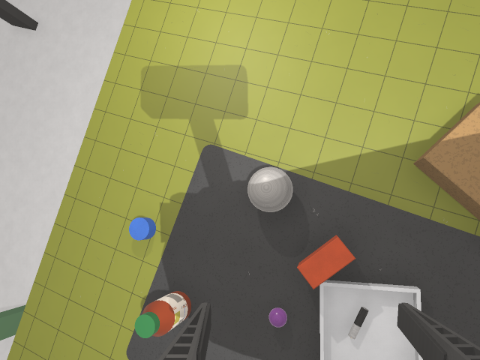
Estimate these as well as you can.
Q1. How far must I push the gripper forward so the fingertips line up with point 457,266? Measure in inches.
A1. 10.7 in.

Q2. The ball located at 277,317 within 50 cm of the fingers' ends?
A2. Yes.

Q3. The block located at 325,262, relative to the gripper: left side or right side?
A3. From what I can see, right.

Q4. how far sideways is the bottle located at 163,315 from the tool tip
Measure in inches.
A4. 5.6 in to the left, approximately.

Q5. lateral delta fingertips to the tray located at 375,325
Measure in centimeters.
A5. It's 15.3 cm to the right.

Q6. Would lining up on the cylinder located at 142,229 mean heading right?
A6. No.

